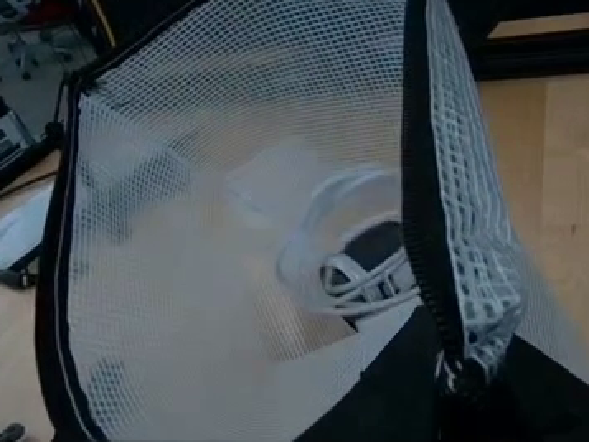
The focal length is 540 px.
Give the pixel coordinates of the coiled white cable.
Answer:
(348, 266)

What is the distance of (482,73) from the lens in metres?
0.57

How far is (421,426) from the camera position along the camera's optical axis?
58 millimetres

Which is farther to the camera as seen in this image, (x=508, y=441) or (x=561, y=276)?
(x=561, y=276)

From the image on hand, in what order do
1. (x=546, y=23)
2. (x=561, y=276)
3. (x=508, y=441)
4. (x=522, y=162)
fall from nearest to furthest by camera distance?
(x=508, y=441) < (x=561, y=276) < (x=522, y=162) < (x=546, y=23)

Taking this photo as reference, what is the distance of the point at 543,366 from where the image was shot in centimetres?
7.0

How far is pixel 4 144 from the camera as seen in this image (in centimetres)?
360.9

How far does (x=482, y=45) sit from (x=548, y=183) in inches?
11.01

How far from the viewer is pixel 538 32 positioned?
0.61 m

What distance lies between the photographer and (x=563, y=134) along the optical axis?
17.27 inches

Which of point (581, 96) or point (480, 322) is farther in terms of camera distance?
point (581, 96)

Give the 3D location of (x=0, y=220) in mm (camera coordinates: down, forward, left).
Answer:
(0, 588, 288)

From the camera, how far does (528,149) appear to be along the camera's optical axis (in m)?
0.44

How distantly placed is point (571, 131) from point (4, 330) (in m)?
0.49

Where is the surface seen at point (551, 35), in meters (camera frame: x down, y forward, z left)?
(-0.214, 0.578, -0.294)

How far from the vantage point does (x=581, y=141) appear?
0.42 m

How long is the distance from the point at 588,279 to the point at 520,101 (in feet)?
0.85

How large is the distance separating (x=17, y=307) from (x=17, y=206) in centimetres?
19.7
